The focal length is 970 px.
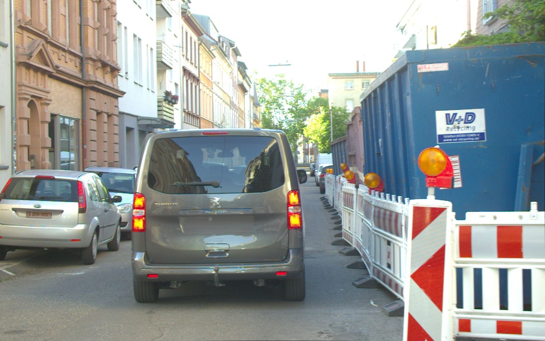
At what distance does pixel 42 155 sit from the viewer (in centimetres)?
2589

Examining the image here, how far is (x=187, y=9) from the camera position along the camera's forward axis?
57229mm

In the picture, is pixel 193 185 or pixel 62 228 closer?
pixel 193 185

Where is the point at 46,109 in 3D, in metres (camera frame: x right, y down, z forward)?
(-5.94, -1.50, 25.82)

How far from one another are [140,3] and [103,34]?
8799 mm

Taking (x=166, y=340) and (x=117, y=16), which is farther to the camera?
(x=117, y=16)

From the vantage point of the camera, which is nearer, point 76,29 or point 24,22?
point 24,22

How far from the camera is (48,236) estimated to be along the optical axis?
1489 cm

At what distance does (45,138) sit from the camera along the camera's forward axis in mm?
25913

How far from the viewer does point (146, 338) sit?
27.6 feet

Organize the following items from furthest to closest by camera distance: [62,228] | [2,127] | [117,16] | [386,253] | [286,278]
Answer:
[117,16]
[2,127]
[62,228]
[386,253]
[286,278]

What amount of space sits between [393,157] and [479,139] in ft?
9.63

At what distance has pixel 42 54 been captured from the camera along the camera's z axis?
24.3 meters

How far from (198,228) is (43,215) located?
5.92 m

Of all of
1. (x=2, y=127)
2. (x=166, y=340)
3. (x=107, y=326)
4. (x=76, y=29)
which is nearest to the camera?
(x=166, y=340)

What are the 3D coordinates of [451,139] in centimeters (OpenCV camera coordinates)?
(165, -25, 887)

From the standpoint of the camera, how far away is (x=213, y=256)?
9.76 m

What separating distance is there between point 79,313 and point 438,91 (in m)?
4.23

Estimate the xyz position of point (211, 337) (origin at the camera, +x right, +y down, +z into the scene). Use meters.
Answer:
(-0.52, 1.47, 8.45)

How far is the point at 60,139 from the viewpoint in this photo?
91.9 feet

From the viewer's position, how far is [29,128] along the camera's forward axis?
24016 mm

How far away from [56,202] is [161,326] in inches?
253

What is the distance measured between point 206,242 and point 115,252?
8.20m
